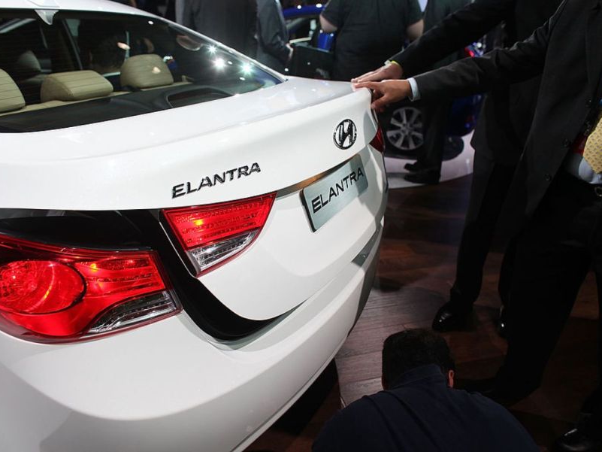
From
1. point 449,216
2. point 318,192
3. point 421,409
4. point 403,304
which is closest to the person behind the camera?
point 421,409

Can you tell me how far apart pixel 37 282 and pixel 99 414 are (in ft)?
0.82

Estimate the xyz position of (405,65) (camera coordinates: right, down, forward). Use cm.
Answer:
(41, -63, 189)

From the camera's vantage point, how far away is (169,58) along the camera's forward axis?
206cm

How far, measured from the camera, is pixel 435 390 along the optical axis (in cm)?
87

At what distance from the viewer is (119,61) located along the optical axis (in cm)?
208

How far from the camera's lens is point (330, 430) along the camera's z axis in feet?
2.83

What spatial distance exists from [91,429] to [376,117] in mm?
1102

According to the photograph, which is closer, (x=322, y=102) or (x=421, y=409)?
(x=421, y=409)

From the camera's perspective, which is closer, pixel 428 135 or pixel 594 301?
pixel 594 301

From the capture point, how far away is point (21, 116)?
135 centimetres

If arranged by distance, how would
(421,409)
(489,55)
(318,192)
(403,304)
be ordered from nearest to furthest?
(421,409), (318,192), (489,55), (403,304)

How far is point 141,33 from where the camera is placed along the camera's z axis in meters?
1.92

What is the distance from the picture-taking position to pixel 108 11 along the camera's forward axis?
180 cm

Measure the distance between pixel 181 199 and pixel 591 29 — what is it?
1109mm

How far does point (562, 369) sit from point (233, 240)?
5.36 ft

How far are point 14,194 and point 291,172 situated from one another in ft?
1.70

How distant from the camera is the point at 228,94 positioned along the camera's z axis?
165 cm

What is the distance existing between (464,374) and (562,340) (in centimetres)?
56

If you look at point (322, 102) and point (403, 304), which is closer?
point (322, 102)

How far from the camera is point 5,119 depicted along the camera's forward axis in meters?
1.34

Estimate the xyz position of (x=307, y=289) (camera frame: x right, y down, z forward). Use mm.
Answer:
(14, 144, 1100)

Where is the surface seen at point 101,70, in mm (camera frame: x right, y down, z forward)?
(-919, -716, 2182)
